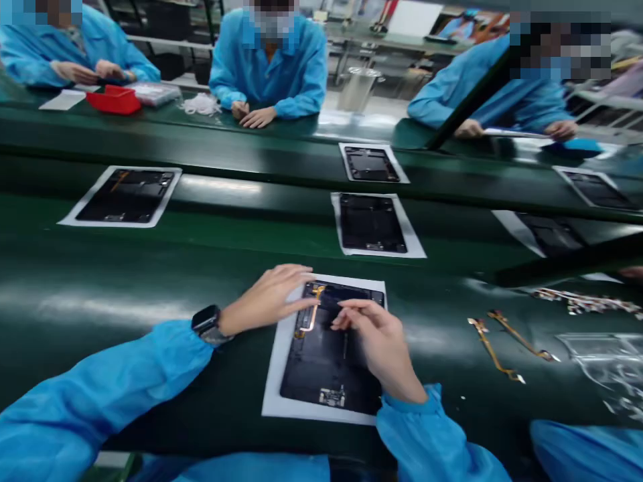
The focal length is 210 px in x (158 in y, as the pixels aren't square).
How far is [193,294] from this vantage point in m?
0.336

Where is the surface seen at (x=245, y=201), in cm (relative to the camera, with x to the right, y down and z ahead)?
(-19.9, -13.8, 52.1)

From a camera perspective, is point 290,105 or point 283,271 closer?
point 283,271

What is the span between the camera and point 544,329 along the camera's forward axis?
0.480 m

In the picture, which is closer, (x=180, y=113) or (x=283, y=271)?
(x=283, y=271)

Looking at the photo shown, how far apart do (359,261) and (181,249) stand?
372 millimetres

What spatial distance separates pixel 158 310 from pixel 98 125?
0.859 metres

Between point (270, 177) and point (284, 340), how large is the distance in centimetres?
56.3

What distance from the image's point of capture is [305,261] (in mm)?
431

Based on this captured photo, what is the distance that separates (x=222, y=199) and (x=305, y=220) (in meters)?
0.226

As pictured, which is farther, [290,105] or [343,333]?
[290,105]

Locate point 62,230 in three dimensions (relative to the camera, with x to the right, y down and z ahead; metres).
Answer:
(-0.540, -0.031, 0.351)

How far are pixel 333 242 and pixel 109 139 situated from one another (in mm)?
860

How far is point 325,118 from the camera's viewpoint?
2088 mm

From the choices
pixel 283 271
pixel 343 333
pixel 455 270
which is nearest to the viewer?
pixel 283 271

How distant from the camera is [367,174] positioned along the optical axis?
2.217ft

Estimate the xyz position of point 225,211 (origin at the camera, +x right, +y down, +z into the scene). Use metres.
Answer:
(-0.236, -0.097, 0.479)

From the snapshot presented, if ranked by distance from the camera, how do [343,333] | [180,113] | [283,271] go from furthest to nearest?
[180,113] → [343,333] → [283,271]

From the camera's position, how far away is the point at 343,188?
667mm

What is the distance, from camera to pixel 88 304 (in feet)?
0.940

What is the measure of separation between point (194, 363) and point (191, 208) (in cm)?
41.9

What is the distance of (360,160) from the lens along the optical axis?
2.421 feet

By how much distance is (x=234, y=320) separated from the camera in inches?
9.95
